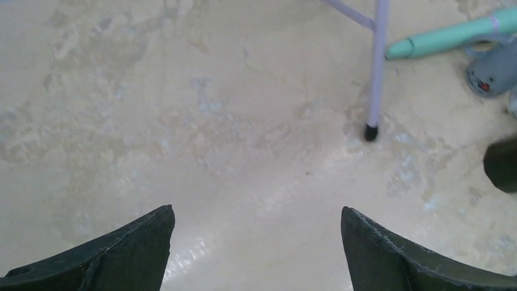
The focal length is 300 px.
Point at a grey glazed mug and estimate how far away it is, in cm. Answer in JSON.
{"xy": [504, 64], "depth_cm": 40.6}
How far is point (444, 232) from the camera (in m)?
0.408
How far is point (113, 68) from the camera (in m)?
0.417
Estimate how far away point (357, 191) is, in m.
0.410
